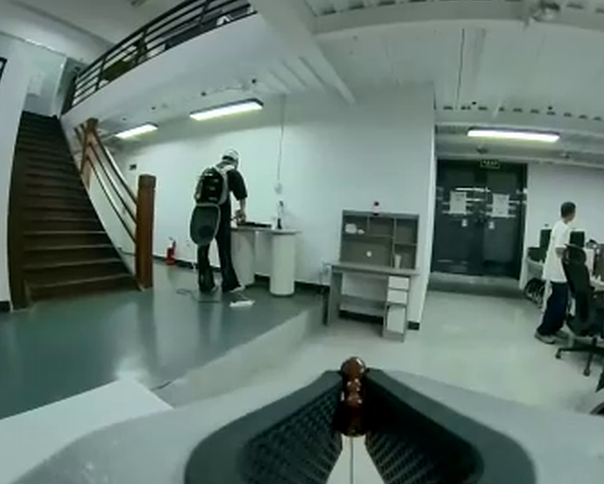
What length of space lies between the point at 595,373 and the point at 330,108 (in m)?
4.194

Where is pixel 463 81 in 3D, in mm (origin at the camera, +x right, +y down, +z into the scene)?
(1817, -1925, 2527)

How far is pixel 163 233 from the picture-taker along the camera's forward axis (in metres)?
4.970

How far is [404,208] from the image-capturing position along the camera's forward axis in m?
2.949

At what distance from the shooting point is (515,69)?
6.538 feet

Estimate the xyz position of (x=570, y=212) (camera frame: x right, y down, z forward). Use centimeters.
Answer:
(313.6, -35.9, 222.7)

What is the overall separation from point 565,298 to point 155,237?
6.564 m

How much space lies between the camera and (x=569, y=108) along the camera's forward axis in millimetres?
2289

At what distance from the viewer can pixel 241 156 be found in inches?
159.09

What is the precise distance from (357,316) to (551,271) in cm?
245.6

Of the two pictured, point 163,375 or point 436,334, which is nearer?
point 163,375

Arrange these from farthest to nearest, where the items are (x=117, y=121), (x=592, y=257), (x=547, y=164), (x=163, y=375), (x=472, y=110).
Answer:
(x=117, y=121) > (x=547, y=164) > (x=472, y=110) > (x=592, y=257) > (x=163, y=375)

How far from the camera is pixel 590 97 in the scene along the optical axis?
1889 mm

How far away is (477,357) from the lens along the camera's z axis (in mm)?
2082

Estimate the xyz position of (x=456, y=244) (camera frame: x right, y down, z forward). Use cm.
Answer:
(304.8, 5.8, 481.4)

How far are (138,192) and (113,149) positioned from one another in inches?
161.41

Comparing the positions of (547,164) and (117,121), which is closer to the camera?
(547,164)

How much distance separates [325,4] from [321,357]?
302.8 centimetres

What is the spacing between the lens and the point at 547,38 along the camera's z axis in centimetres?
141.4

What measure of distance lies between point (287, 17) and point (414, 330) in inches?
129.67

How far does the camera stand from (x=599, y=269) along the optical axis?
198.2cm

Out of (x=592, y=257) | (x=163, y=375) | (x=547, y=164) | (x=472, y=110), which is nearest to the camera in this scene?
(x=163, y=375)

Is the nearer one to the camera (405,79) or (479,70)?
(479,70)
